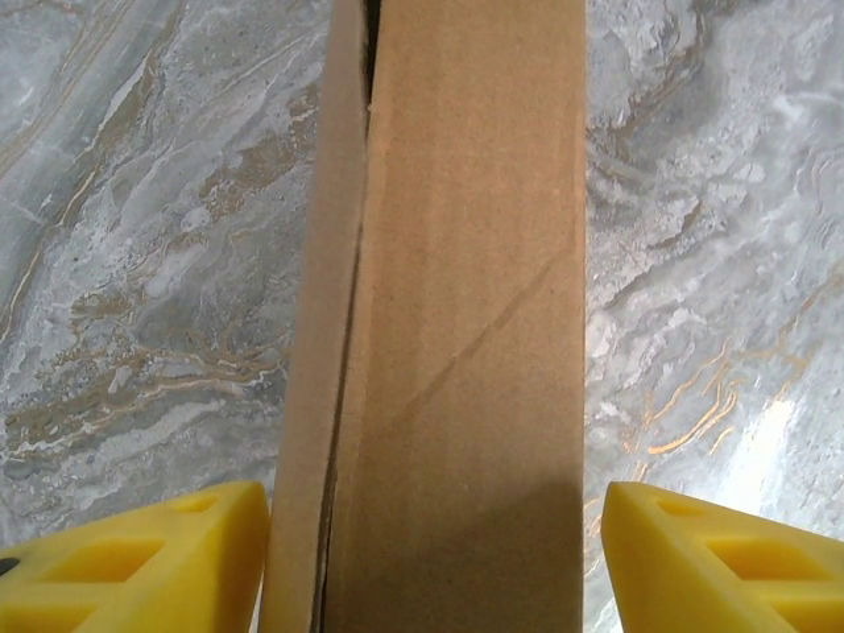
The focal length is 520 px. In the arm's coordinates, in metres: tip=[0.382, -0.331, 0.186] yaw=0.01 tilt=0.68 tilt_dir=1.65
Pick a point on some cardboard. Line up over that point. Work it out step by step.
Cardboard: at (426, 507)
Going straight down, the gripper lands at: (435, 512)
Gap right in the image ~ -0.001 m
Gap up in the image ~ 0.002 m
Image right, in the arm's axes = (cos(yaw), sin(yaw)) = (cos(0.01), sin(0.01)) = (1.000, 0.010)
Image up, in the arm's axes = (-sin(yaw), cos(yaw)) = (-0.010, 1.000)
Move = gap right * image right + gap up * image up = -0.001 * (1.000, 0.010) + 0.002 * (-0.010, 1.000) = (-0.001, 0.002) m
Target = tip + move = (0.382, -0.331) + (-0.001, 0.002) = (0.381, -0.329) m
Length of the move = sqrt((-0.001)**2 + 0.002**2) = 0.002 m
Lined up already (within 0.02 m)? 0.002 < 0.02, so yes
